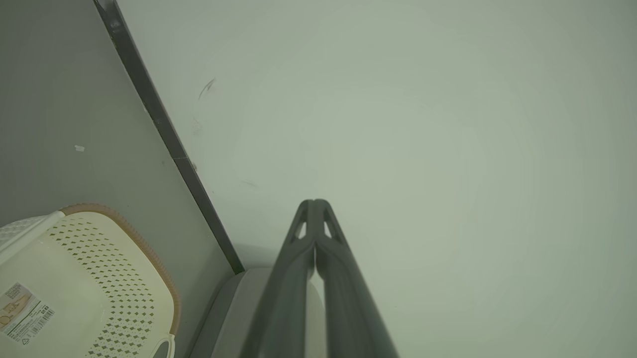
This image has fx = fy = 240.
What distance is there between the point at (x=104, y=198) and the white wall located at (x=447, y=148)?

69.2 cm.

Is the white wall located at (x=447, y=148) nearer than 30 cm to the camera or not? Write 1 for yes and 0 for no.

0

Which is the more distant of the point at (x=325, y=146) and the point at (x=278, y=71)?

The point at (x=325, y=146).

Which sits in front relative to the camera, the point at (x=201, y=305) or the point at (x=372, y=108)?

The point at (x=372, y=108).

